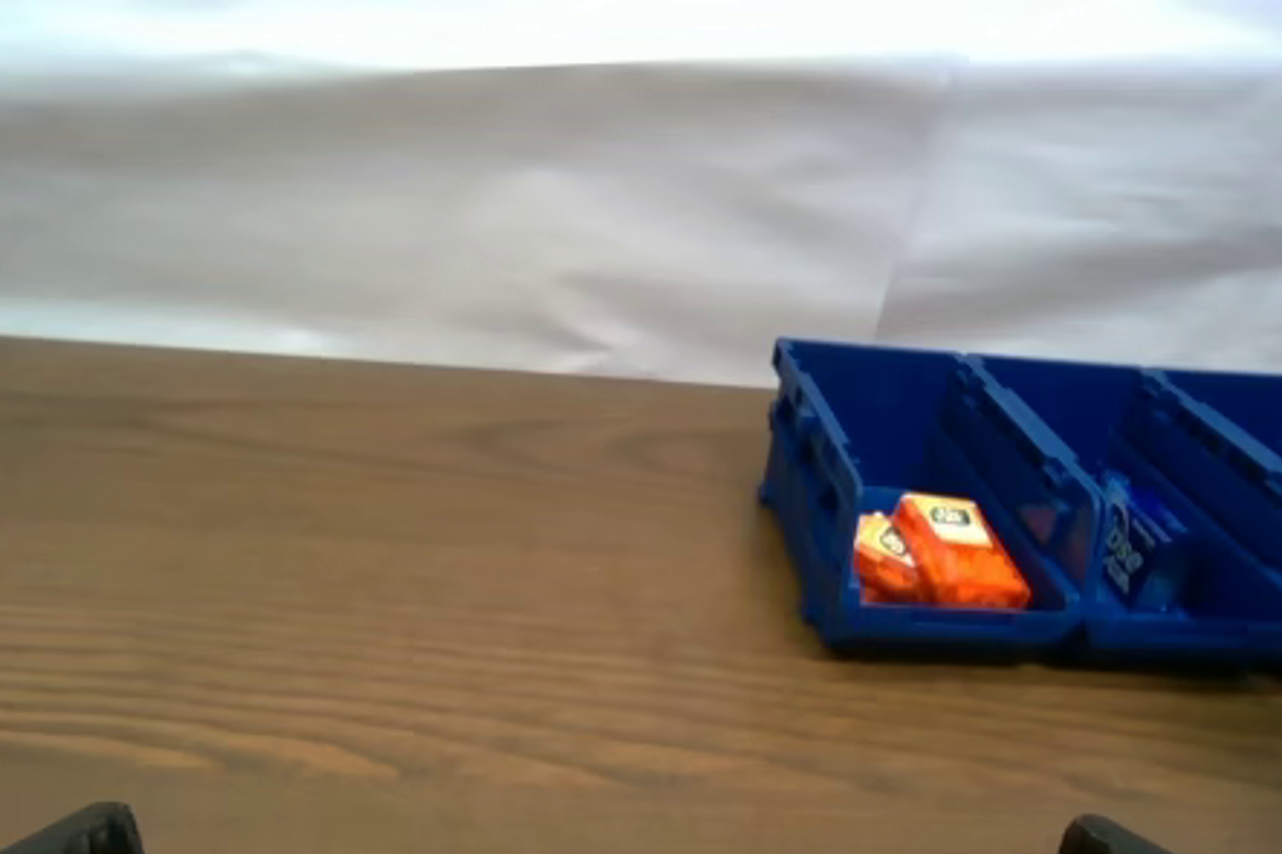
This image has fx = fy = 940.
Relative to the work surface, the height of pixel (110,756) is 0.000 m.
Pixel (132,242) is 0.068 m above the work surface.
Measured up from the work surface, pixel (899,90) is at 0.188 m.
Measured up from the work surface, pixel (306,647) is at 0.000 m.
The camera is 0.249 m above the work surface.
